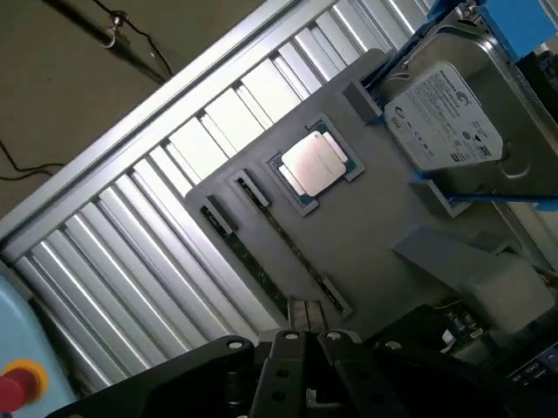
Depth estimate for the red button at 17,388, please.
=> The photo places the red button at 17,388 at a depth of 10.1 in.
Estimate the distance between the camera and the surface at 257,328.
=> Along the camera's viewing axis, the surface at 257,328 is 12.2 in out.
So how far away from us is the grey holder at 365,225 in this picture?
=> The camera is separated from the grey holder at 365,225 by 11.4 in.
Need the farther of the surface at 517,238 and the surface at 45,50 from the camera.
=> Of the surface at 517,238 and the surface at 45,50, the one with the larger depth is the surface at 45,50.
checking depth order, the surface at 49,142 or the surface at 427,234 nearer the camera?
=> In this photo, of the surface at 49,142 and the surface at 427,234, the one closer to the camera is the surface at 427,234.
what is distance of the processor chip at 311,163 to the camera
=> From the viewpoint of this photo, the processor chip at 311,163 is 10.7 in away.
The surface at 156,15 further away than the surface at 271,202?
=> Yes.
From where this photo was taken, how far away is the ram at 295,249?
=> The ram at 295,249 has a depth from the camera of 11.5 in.
